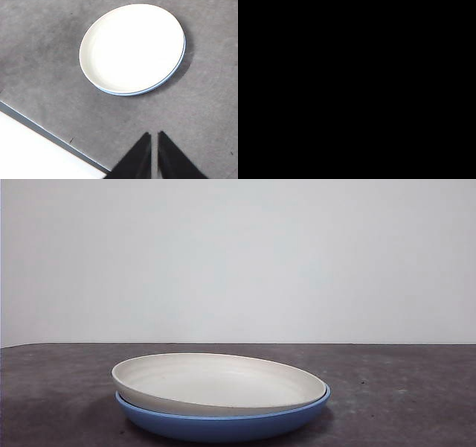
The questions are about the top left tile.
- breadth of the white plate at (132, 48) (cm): 19.9
